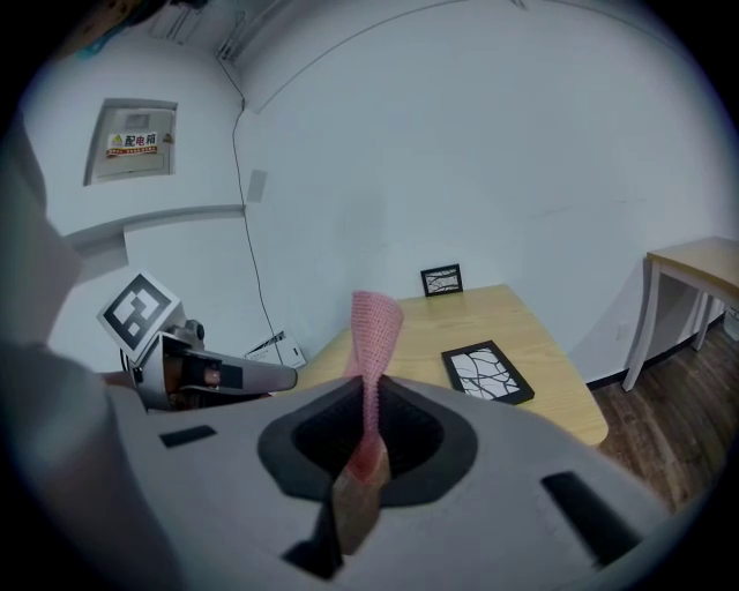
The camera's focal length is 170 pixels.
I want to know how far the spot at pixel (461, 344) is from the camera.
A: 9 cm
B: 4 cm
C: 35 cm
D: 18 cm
C
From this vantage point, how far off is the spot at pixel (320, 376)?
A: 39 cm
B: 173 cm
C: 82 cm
A
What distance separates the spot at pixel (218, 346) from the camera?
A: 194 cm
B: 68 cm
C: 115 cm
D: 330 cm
B
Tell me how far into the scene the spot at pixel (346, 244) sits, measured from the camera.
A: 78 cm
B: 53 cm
A
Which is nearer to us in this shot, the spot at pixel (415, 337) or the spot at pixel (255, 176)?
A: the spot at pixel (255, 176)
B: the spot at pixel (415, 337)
B
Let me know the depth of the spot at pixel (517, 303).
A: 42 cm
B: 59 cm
A
